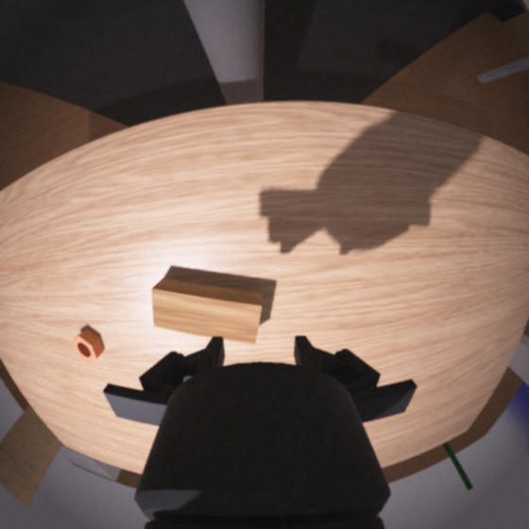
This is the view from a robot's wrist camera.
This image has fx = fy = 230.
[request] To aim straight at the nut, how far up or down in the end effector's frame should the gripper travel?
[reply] Down 0.058 m
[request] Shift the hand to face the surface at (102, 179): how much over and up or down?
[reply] Left 0.135 m, then up 0.101 m
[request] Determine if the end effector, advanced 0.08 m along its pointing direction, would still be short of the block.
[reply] No
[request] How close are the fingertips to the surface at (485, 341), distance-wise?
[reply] 0.353 m
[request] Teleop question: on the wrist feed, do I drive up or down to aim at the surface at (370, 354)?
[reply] Down
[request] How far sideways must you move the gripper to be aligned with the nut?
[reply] Left 0.180 m
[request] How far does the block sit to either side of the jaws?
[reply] Left 0.039 m
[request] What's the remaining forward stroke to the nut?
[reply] 0.066 m
